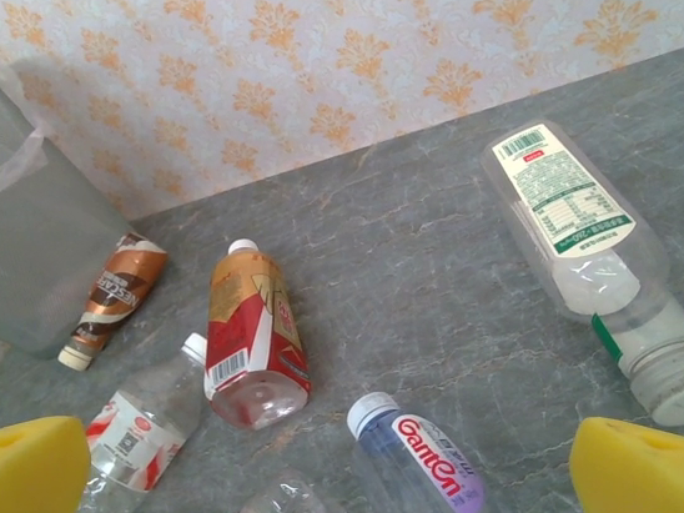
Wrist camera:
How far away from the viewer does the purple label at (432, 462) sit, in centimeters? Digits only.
23.7
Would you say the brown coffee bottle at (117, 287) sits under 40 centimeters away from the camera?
no
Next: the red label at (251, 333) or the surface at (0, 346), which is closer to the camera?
red label at (251, 333)
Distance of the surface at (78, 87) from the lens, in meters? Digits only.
0.608
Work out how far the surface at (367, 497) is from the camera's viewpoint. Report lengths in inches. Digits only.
10.7
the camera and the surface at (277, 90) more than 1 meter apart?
no
